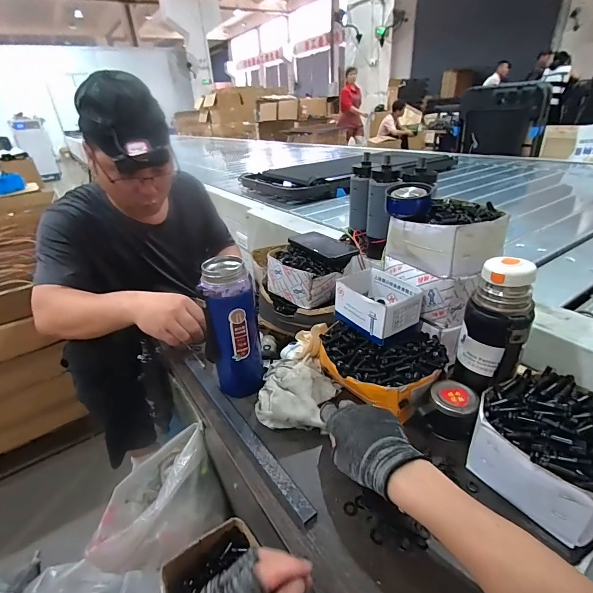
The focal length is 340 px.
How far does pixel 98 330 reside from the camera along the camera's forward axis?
665mm

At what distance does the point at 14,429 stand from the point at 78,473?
10.31 inches

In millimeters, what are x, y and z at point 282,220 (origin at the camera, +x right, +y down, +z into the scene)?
(-51, -273, 1230)

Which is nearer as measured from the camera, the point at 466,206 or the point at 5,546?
the point at 466,206

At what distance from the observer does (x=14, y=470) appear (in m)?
1.172

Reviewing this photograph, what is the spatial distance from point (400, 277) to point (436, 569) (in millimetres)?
380

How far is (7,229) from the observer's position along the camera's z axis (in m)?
1.462

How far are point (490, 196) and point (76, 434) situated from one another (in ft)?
5.770

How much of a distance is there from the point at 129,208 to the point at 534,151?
2237mm

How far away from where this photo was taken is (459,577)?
0.330 metres

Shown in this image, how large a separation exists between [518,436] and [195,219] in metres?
0.915

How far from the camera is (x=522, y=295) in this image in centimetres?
41.5

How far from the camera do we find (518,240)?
91.4cm

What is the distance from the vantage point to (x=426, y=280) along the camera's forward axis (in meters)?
0.532

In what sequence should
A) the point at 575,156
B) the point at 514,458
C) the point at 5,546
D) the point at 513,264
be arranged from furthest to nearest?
the point at 575,156 → the point at 5,546 → the point at 513,264 → the point at 514,458

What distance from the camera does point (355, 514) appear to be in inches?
15.50

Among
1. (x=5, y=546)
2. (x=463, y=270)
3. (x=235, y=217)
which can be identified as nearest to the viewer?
(x=463, y=270)

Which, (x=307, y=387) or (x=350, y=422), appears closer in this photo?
(x=350, y=422)

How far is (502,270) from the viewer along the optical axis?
40.9cm

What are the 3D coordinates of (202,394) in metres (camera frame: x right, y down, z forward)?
(-0.158, 0.165, 0.568)

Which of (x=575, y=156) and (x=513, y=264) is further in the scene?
(x=575, y=156)

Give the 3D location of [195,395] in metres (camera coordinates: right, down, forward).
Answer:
(-0.172, 0.169, 0.578)
